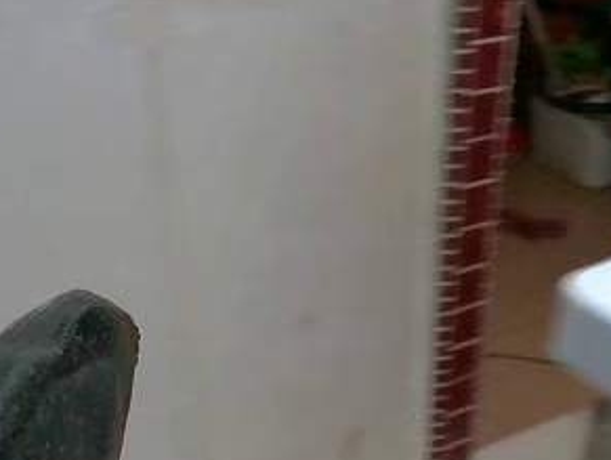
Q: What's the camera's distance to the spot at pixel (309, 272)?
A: 881 millimeters
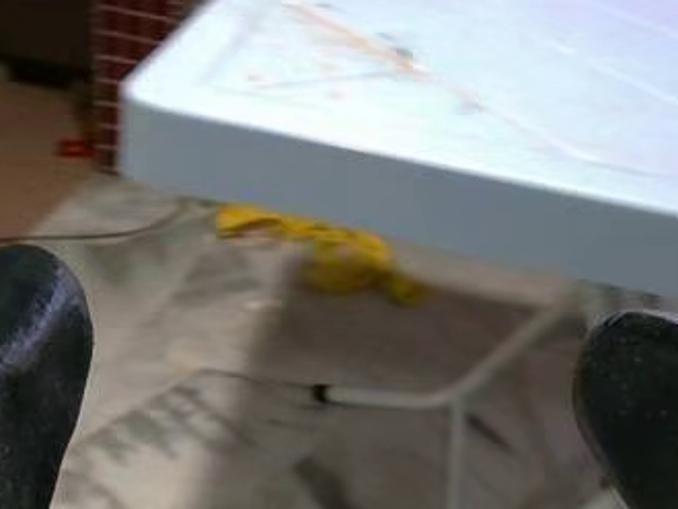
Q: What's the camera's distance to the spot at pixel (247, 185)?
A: 391 millimeters
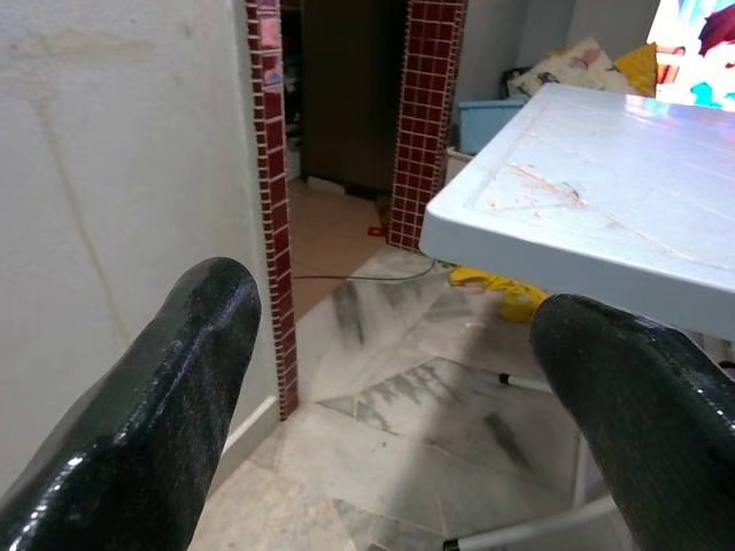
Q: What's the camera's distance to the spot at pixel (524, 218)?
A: 428 millimeters
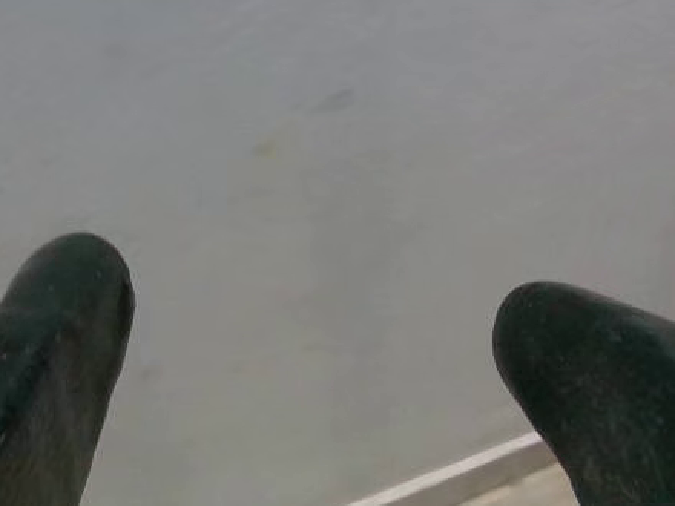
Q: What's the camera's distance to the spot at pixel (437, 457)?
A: 914 millimeters
